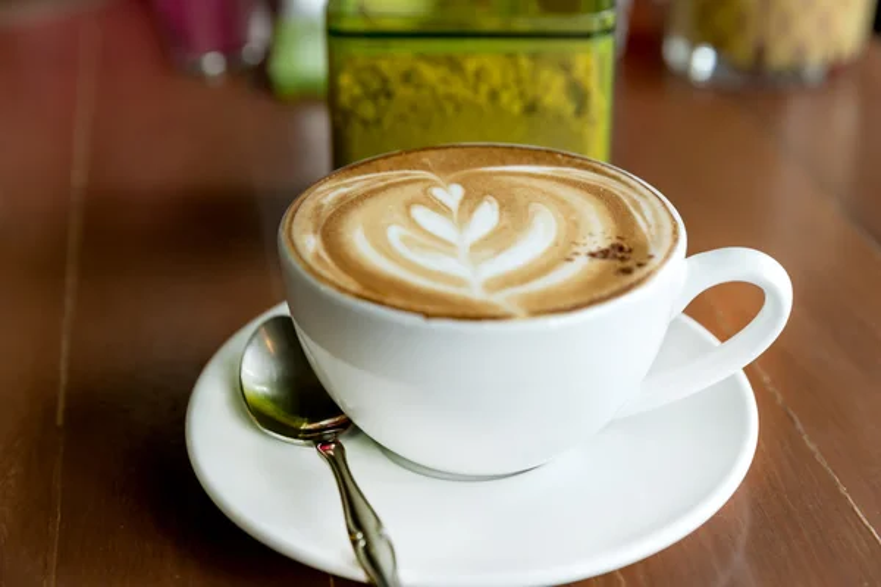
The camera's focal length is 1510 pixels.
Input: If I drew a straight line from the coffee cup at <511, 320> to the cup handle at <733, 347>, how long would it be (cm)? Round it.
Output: roughly 7 centimeters
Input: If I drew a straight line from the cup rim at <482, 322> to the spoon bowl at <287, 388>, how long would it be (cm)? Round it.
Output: roughly 9 centimeters
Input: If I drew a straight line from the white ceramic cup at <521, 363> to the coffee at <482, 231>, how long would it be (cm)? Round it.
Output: roughly 5 centimeters
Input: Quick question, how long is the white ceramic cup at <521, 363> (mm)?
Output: close to 108 millimeters
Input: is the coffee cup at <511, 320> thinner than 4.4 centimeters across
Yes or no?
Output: no
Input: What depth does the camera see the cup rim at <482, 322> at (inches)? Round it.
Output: It's 13 inches away.
